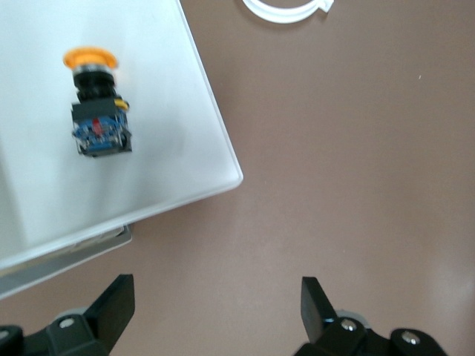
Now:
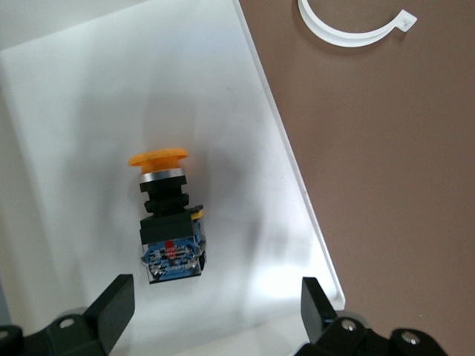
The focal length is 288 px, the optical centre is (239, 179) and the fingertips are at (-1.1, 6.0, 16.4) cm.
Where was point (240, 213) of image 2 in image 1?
[160, 112]
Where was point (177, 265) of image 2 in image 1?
[102, 139]
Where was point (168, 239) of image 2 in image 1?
[94, 118]
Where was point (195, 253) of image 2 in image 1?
[117, 130]
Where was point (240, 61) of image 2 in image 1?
out of view
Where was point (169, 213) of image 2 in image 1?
[96, 98]
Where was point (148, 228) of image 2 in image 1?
[79, 109]
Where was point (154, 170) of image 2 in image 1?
[85, 64]
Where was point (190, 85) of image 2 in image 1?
[121, 11]
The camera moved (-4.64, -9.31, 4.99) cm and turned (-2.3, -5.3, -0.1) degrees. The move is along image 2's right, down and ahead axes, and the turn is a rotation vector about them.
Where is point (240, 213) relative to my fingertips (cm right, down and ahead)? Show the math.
In image 1: (160, 112)
Lens distortion: small
With the camera's turn undone = (160, 112) rotated by (2.3, 5.3, 0.1) degrees = (187, 101)
Parallax in y = 101 - 213 = -112 px
Pixels from centre = 101 - 179 = -78 px
Depth = (focal length × move down - pixels from centre × move ahead) / parallax = (288 × (-9.31) - (-78) × 4.99) / (-112) = (-2681.28 - (-389.22)) / (-112) = -2292.06 / (-112) = 20.5 cm
Right of the camera = (x - centre x) × depth / focal length = (240 - 239) × 20.5 / 288 = 0.1 cm
Down from the camera = (y - centre y) × depth / focal length = (213 - 179) × 20.5 / 288 = 2.4 cm
Offset = (right, down, depth) - fingertips = (0.1, 2.4, 20.5) - (-1.1, 6.0, 16.4) = (1.2, -3.6, 4.1) cm
Between the fingers? no
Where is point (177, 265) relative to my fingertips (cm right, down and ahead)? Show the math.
In image 1: (102, 139)
Lens distortion: small
With the camera's turn undone = (102, 139) rotated by (2.3, 5.3, 0.1) degrees = (133, 129)
Parallax in y = 129 - 265 = -136 px
Pixels from centre = 129 - 179 = -50 px
Depth = (focal length × move down - pixels from centre × move ahead) / parallax = (288 × (-9.31) - (-50) × 4.99) / (-136) = (-2681.28 - (-249.5)) / (-136) = -2431.78 / (-136) = 17.9 cm
Right of the camera = (x - centre x) × depth / focal length = (177 - 239) × 17.9 / 288 = -3.9 cm
Down from the camera = (y - centre y) × depth / focal length = (265 - 179) × 17.9 / 288 = 5.3 cm
Offset = (right, down, depth) - fingertips = (-3.9, 5.3, 17.9) - (-1.1, 6.0, 16.4) = (-2.8, -0.7, 1.5) cm
Between the fingers? no
